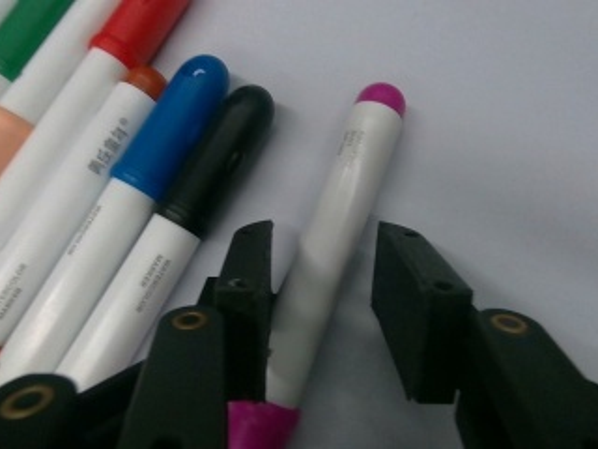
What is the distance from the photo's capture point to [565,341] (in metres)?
0.111

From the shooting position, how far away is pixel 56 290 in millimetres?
106

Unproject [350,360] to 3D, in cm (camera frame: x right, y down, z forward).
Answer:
(1.4, 3.7, 11.3)

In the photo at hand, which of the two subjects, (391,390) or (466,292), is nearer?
(466,292)

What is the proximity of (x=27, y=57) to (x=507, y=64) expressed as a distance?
0.155m

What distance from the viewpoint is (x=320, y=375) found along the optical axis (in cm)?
11.2

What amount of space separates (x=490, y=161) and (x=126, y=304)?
0.366ft

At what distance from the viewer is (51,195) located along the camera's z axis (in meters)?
0.112

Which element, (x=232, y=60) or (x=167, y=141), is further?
(x=232, y=60)

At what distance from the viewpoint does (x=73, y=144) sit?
117mm

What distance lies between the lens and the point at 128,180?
11.1cm

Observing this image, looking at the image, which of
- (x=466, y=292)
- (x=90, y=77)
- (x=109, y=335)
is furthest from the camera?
(x=90, y=77)

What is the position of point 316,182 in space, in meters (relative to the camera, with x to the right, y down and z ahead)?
(0.005, -0.013, 0.125)

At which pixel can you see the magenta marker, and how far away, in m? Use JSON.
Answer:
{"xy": [361, 141], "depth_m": 0.118}

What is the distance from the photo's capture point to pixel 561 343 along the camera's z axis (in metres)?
0.111

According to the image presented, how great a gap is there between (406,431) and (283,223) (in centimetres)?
6.6

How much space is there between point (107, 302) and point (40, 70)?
78 mm

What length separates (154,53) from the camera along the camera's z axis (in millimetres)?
135
